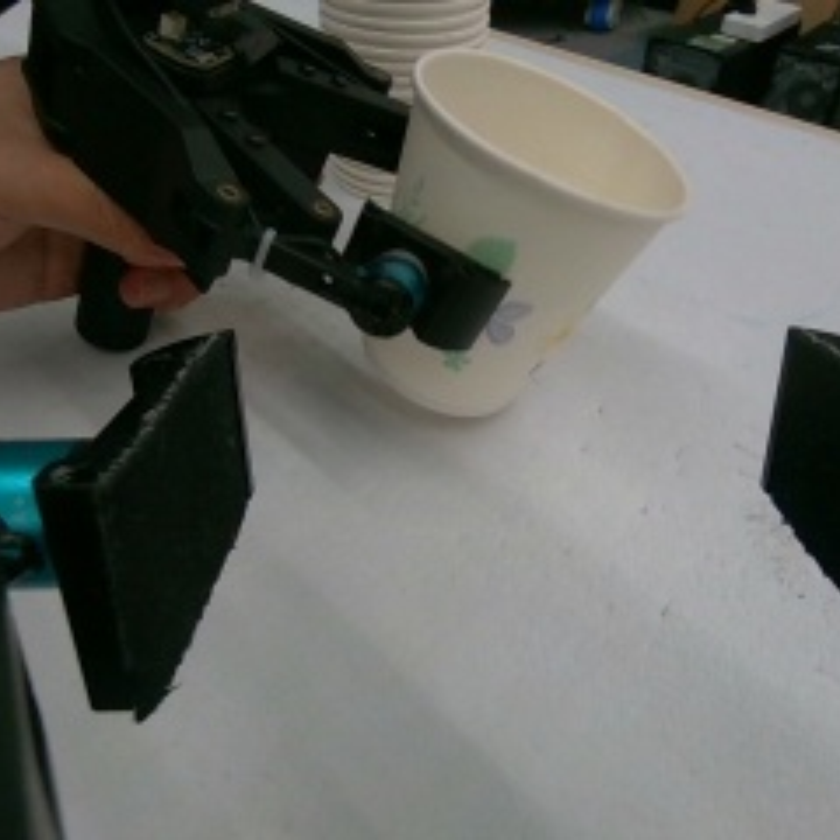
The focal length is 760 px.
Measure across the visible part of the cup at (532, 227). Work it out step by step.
Real span: about 9.5 cm
Edges: (500, 406), (559, 82)
Apparent span = sqrt((559 - 500)^2 + (406 - 82)^2) = 329 px
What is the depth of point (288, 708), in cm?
16.8
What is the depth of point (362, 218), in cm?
18.2
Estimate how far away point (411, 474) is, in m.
0.222
